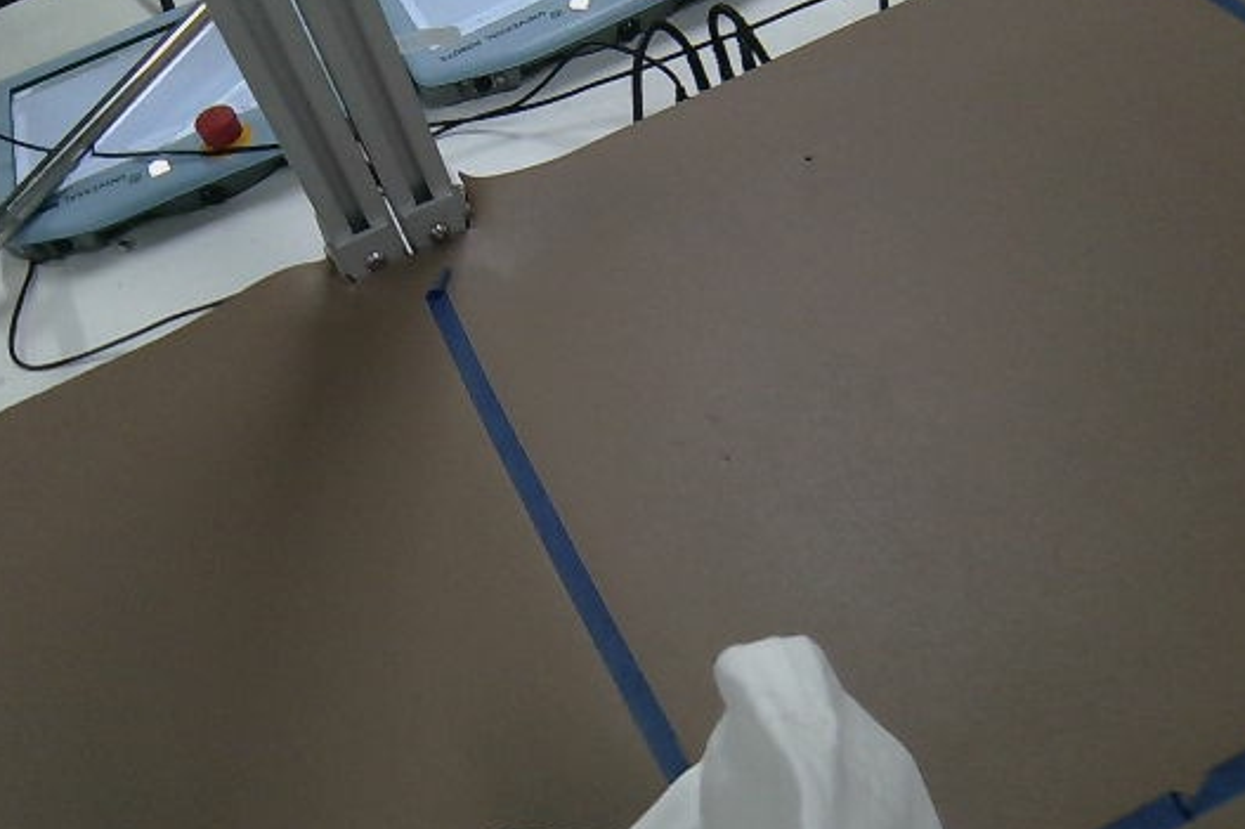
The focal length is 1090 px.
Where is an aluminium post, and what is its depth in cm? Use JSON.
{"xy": [334, 135], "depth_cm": 46.5}
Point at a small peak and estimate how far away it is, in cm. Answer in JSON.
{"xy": [806, 752], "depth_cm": 19.4}
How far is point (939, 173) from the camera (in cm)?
49.1
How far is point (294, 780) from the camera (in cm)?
38.3
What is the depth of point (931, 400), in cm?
42.0
